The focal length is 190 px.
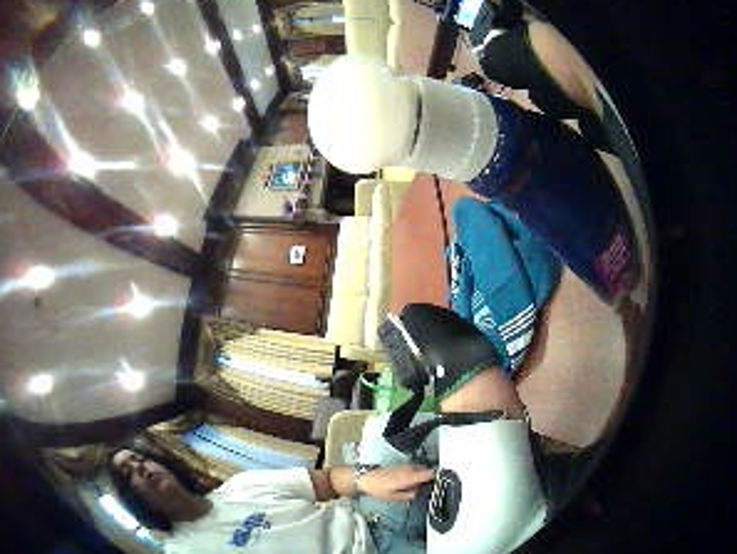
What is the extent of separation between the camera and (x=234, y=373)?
9.549 ft

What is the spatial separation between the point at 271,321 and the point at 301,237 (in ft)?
6.06

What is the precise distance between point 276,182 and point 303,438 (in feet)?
17.68

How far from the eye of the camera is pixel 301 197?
3.60 metres

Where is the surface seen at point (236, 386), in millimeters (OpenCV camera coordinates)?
(-2445, 2210, 2855)

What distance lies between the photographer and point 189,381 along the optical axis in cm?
267.8

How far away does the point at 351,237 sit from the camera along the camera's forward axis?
2282mm

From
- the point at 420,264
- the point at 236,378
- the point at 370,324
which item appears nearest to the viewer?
the point at 420,264

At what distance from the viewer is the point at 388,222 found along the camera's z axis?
5.938ft

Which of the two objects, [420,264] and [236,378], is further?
[236,378]

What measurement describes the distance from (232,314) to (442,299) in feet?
13.51

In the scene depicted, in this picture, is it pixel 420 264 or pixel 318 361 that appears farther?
pixel 318 361

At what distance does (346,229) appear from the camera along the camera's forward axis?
2.32 meters

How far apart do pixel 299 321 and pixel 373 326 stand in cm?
232.6

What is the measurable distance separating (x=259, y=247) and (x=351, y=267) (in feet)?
8.78

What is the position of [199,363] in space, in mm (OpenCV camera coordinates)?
(-3439, 1935, 2826)

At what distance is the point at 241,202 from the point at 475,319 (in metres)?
4.78

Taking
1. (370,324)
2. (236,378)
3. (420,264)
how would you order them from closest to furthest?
(420,264) < (370,324) < (236,378)

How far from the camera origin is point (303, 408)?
2.93 m

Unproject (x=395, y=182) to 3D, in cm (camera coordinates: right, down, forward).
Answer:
(32.7, -101.8, 197.9)

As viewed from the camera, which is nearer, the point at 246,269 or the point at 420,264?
the point at 420,264

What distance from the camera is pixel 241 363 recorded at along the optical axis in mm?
2982

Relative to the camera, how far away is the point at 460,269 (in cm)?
38.4
